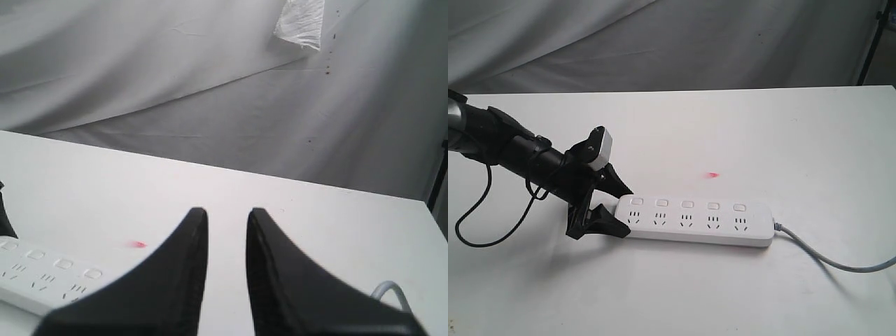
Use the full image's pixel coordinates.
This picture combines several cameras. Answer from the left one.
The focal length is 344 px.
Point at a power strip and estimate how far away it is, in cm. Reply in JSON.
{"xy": [42, 273], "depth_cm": 40.2}
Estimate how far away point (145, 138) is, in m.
1.362
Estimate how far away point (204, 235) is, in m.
0.102
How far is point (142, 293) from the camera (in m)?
0.065
